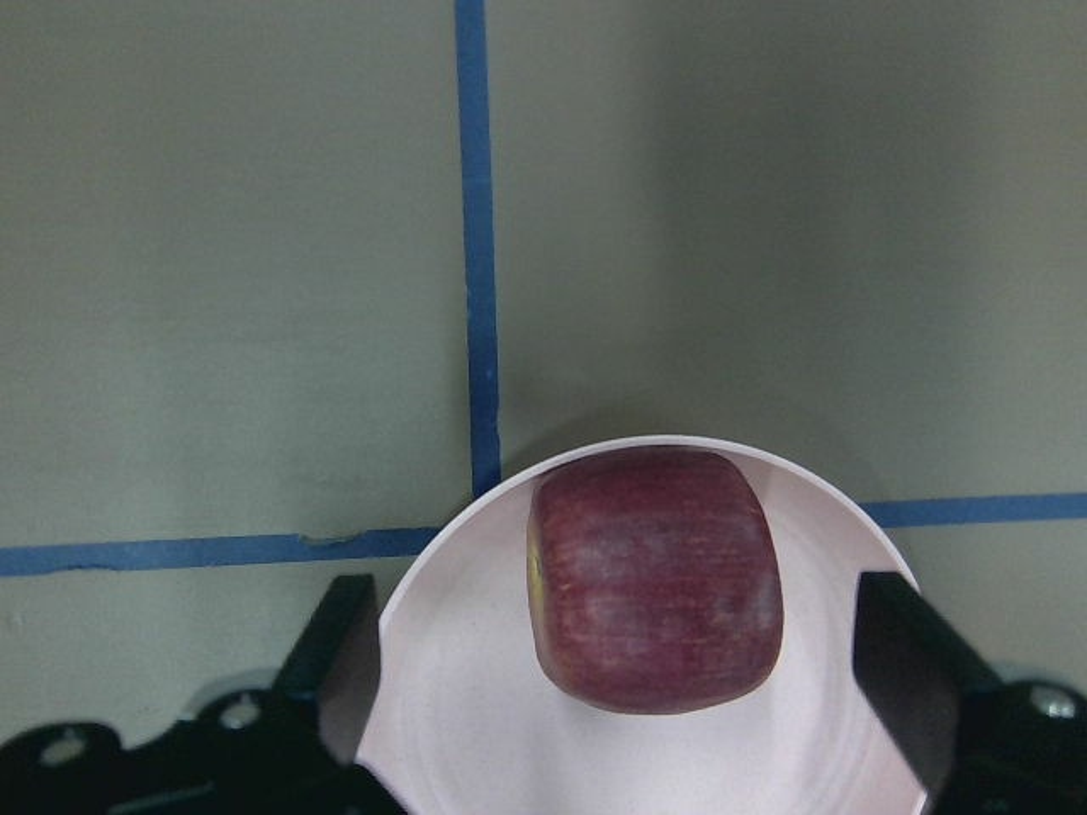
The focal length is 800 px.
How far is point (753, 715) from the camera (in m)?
0.291
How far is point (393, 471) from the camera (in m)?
0.269
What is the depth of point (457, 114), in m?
0.259
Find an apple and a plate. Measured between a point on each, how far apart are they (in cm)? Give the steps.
Apple: at (654, 584), depth ≈ 20.1 cm
Plate: at (473, 734), depth ≈ 27.7 cm
Gap across the image ≈ 8.8 cm
Depth gap = 27.7 - 20.1 = 7.6 cm
Straight-line distance = sqrt(gap across the image^2 + depth gap^2) = sqrt(8.8^2 + 7.6^2) = 11.6 cm
